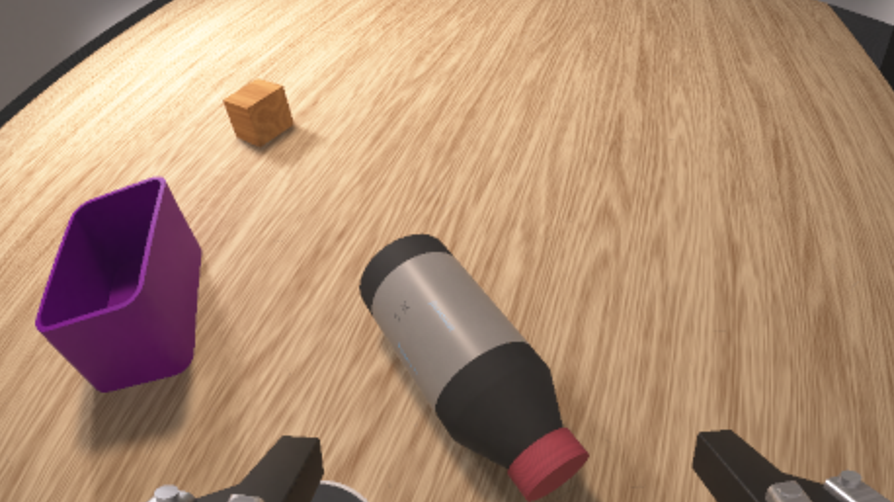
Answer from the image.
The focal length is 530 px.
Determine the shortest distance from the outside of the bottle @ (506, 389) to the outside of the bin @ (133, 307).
Roughly 4 inches.
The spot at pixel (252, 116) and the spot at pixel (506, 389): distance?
Roughly 12 inches.
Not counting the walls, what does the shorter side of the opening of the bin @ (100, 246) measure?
Roughly 3 inches.
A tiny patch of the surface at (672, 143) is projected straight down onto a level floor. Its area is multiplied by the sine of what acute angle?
Roughly 90°.
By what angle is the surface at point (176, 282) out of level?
Roughly 90°.
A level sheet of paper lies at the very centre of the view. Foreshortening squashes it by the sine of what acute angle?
Roughly 46°.
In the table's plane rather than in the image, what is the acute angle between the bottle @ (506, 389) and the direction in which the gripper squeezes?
Roughly 58°.
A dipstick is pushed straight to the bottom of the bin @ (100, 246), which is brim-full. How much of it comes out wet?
Roughly 2 inches.
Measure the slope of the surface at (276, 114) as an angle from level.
Roughly 90°.
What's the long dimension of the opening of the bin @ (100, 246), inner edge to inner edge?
Roughly 4 inches.
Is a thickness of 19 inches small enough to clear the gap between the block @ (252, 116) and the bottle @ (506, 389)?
No.
